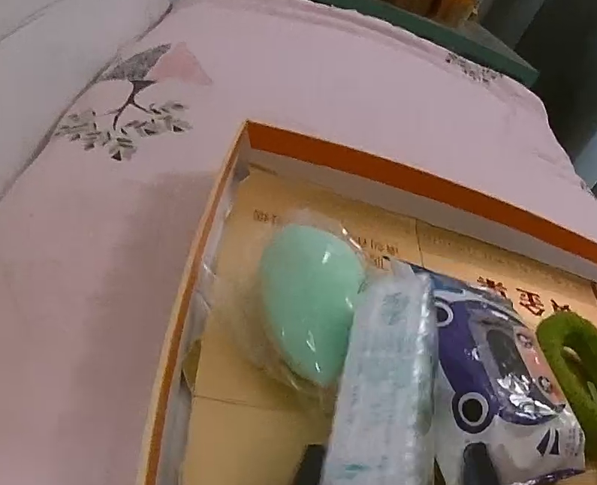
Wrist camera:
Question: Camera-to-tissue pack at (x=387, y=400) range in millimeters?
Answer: Approximately 101 mm

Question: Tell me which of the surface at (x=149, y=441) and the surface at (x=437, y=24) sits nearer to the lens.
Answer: The surface at (x=149, y=441)

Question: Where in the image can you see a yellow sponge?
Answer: There isn't a yellow sponge in this view.

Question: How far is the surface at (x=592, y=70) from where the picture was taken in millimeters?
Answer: Approximately 1867 mm

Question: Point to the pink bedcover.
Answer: (x=31, y=340)

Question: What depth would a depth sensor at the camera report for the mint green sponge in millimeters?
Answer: Approximately 148 mm

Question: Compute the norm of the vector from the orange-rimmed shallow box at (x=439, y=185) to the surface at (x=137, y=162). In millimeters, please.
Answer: Approximately 167 mm

